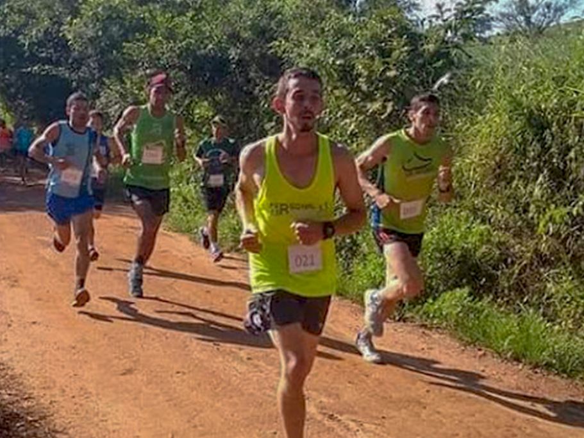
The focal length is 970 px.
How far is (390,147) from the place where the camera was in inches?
273

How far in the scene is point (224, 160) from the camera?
40.2ft

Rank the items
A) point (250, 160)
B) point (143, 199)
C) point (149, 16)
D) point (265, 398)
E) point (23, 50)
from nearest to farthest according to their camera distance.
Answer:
point (250, 160), point (265, 398), point (143, 199), point (149, 16), point (23, 50)

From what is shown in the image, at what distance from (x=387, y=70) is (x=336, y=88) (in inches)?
35.7

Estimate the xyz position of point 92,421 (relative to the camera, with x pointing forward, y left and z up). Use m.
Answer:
(5.71, 1.17, -1.19)

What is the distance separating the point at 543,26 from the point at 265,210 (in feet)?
26.1

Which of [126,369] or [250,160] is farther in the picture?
[126,369]

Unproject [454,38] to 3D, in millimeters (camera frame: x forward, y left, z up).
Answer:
(10923, -1826, 2028)

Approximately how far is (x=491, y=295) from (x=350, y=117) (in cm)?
322

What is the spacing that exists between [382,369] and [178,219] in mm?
8249

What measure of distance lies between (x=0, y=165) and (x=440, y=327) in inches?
961

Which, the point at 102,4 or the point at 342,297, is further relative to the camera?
the point at 102,4

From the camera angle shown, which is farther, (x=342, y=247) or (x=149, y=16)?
(x=149, y=16)

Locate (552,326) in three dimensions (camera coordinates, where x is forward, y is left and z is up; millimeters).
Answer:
(7905, -2117, -874)

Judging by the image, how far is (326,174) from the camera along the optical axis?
15.6 ft

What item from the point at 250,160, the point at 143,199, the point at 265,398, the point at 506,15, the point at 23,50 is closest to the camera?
the point at 250,160

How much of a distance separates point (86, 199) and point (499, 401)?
4.15m

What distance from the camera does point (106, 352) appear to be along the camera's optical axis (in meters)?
7.20

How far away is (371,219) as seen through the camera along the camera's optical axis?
7675 mm

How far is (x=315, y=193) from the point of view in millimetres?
4731

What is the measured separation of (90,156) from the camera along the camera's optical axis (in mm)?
8788

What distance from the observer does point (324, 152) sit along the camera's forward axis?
189 inches

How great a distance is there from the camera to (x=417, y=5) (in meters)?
13.2
